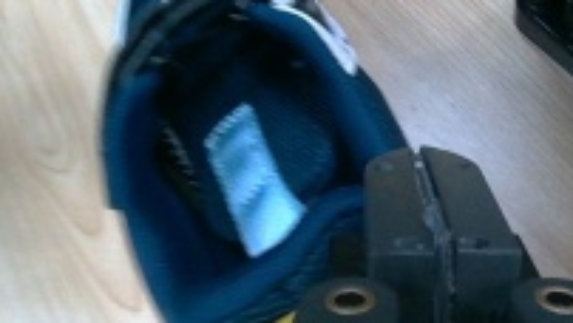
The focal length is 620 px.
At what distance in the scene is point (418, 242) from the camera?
0.077 meters

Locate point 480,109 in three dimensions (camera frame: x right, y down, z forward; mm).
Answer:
(74, -20, 227)

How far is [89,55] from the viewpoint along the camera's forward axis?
0.307m

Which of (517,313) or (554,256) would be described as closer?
(517,313)

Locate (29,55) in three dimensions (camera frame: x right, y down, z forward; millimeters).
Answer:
(-124, -52, 320)

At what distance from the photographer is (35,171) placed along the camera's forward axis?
284mm

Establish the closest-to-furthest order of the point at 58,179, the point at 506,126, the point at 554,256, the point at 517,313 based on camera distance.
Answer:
the point at 517,313
the point at 554,256
the point at 506,126
the point at 58,179

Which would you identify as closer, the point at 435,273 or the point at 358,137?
the point at 435,273

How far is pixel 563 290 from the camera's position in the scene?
0.069m

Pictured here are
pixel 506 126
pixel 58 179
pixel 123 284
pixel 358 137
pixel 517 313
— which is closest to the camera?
pixel 517 313

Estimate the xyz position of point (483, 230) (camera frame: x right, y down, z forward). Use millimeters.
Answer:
(26, 9, 78)

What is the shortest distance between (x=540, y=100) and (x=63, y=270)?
7.72 inches

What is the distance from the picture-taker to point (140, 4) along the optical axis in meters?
0.245

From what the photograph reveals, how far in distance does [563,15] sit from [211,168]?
141 millimetres

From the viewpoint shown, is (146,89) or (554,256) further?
(554,256)

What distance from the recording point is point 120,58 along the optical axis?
0.164m

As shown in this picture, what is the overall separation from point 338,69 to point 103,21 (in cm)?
19.6

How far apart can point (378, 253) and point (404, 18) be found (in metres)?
0.199

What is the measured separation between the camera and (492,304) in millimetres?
75

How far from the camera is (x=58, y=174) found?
0.915 ft

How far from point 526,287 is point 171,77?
127 mm

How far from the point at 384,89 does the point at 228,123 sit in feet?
0.286

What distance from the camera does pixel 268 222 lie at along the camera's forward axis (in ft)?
0.554
